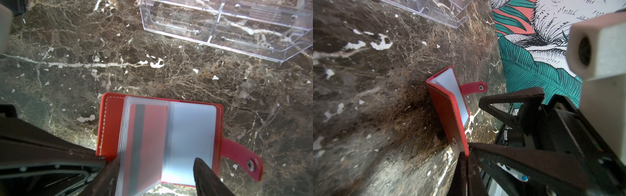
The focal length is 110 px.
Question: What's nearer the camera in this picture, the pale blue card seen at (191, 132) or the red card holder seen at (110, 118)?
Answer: The closer one is the red card holder.

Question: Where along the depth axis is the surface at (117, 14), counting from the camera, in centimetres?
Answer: About 18.0 centimetres.

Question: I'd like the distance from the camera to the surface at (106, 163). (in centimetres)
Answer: That's 8.8 centimetres.

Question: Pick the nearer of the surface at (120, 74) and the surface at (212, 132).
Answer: The surface at (212, 132), I think.

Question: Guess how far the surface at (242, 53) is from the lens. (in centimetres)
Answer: Around 15.2 centimetres.

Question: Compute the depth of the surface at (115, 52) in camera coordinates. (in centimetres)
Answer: About 17.6 centimetres.

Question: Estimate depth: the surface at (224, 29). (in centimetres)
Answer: About 15.6 centimetres.

